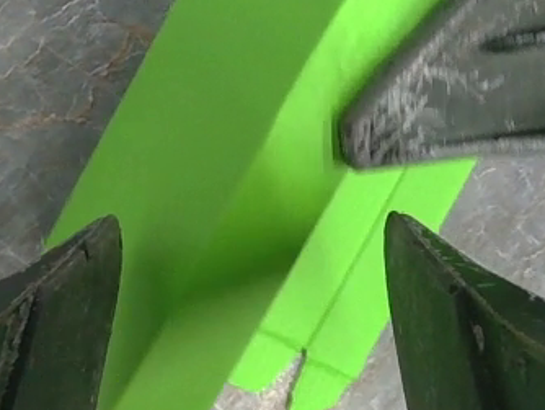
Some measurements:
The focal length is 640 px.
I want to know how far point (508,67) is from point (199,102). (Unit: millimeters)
73

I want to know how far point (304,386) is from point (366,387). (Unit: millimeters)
29

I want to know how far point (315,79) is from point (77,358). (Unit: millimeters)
72

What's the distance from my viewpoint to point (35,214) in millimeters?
211

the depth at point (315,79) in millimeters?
134

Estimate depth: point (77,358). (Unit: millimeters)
115

